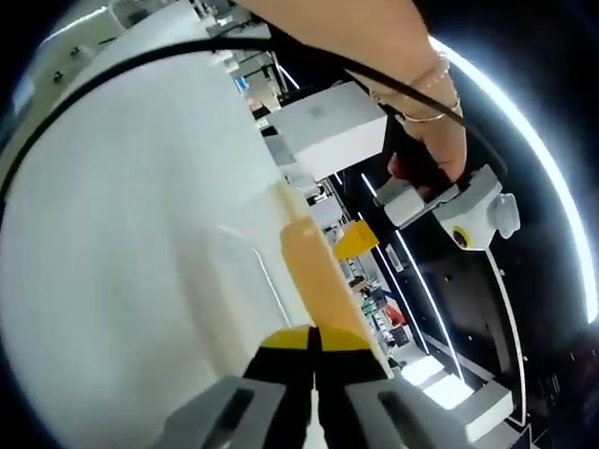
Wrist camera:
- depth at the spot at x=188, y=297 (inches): 3.9
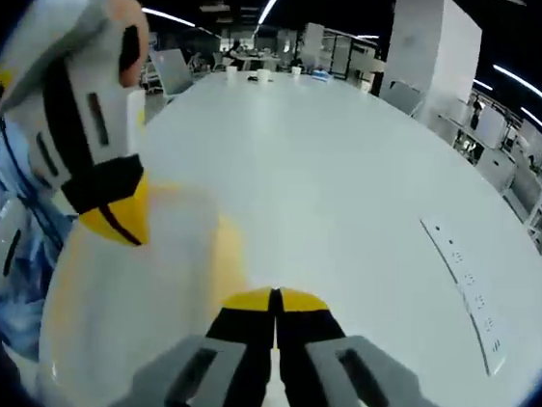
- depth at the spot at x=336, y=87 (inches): 44.7
